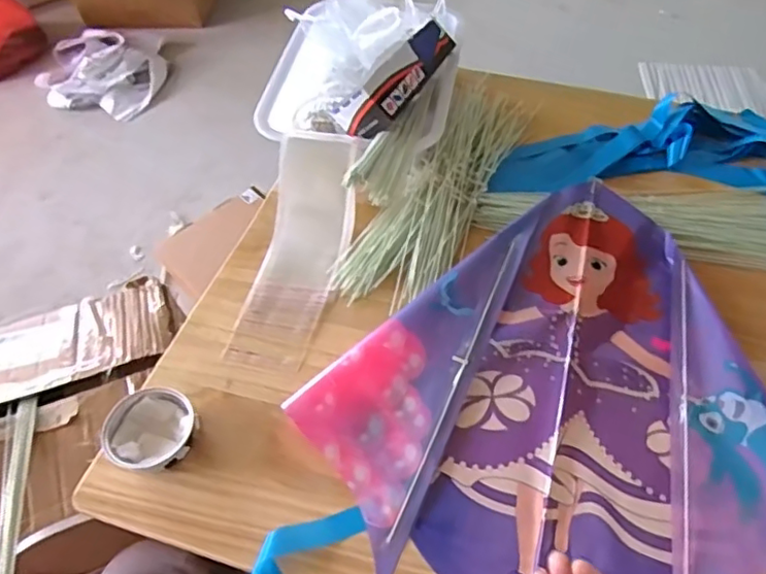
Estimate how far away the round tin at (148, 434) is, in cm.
60.4
